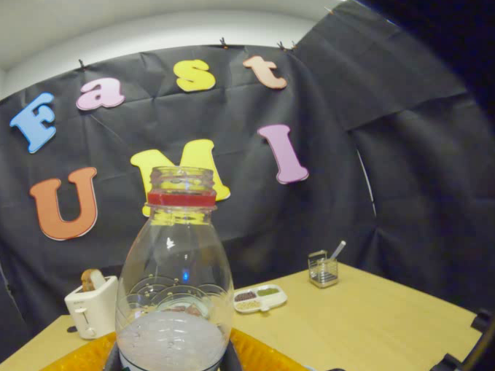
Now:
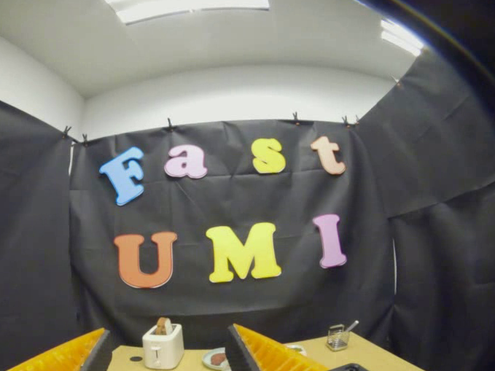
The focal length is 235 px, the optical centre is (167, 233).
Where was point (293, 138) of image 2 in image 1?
[222, 60]
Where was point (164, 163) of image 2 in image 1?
[76, 100]
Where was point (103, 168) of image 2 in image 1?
[13, 121]
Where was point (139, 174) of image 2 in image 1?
[50, 117]
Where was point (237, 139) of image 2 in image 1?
[156, 65]
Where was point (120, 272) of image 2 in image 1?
[41, 225]
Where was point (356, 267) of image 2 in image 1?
[322, 184]
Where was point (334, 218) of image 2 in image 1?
[284, 128]
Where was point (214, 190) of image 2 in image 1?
[135, 115]
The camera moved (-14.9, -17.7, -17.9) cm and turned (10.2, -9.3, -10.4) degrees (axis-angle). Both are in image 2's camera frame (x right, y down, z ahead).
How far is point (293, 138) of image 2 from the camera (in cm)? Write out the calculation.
Same point in image 1: (222, 60)
Lens distortion: too large to triangulate
Depth ≈ 116.2 cm
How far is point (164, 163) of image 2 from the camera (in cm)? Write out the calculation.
Same point in image 1: (76, 100)
Lens distortion: too large to triangulate
Depth ≈ 126.6 cm
